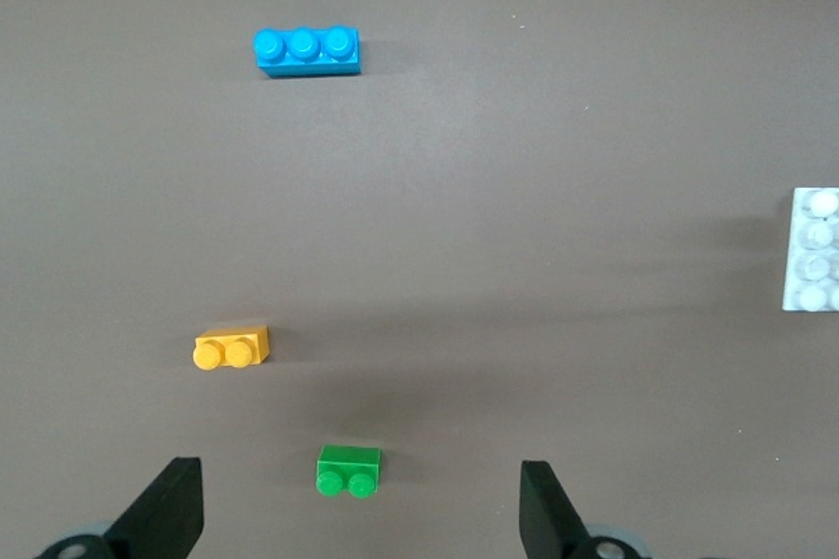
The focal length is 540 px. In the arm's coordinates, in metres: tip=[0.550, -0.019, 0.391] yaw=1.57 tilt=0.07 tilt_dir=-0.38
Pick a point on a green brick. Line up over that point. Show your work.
Green brick: pixel (349, 470)
Where the gripper would land: (398, 269)
Error right in the picture ~ -0.053 m
Error up in the picture ~ -0.202 m
Picture right, in the arm's axes = (cos(yaw), sin(yaw)) = (cos(1.57), sin(1.57)) = (0.001, 1.000)
Picture up, in the arm's axes = (-sin(yaw), cos(yaw)) = (-1.000, 0.001)
Move = error right * picture right + error up * picture up = -0.053 * (0.001, 1.000) + (-0.202) * (-1.000, 0.001) = (0.202, -0.053) m
New position = tip + move = (0.550, -0.019) + (0.202, -0.053) = (0.752, -0.072) m
Distance to move = sqrt(0.202**2 + (-0.053)**2) = 0.209 m
Lined up before moving (within 0.02 m)? 0.209 >= 0.02, so no
